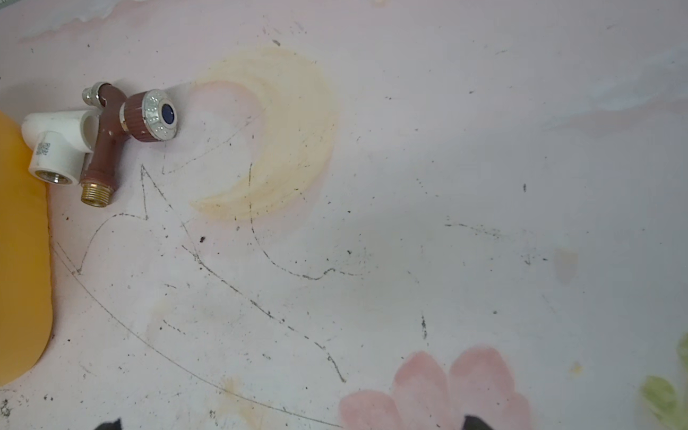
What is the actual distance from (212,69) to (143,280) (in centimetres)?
18.3

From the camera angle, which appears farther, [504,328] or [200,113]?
[200,113]

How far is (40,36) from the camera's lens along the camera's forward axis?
36.2 cm

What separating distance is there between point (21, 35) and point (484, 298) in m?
0.54

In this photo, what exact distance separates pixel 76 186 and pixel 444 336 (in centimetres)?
32.4

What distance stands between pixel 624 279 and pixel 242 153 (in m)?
0.26

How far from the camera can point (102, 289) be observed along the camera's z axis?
257mm

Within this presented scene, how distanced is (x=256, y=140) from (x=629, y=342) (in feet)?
0.86

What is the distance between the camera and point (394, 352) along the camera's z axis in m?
0.22

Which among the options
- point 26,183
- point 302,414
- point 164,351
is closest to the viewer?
point 302,414

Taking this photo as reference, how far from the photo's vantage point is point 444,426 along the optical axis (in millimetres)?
209

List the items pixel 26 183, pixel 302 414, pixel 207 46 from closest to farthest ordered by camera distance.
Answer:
pixel 302 414, pixel 26 183, pixel 207 46

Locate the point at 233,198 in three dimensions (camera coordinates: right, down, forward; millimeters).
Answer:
(-88, -12, 270)

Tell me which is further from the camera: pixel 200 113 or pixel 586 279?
pixel 200 113

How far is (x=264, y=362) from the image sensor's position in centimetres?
22.9

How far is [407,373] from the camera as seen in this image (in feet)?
0.72

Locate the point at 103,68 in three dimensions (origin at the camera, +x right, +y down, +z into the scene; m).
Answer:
(-0.245, -0.139, 0.333)

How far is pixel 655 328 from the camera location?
21.8 cm

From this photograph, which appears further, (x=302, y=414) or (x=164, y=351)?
(x=164, y=351)

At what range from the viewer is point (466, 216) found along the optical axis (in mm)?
247

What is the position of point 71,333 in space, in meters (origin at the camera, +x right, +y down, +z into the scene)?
(-0.217, 0.088, 0.248)

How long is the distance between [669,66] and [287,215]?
0.26 metres

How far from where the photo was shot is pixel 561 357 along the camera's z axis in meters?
0.22
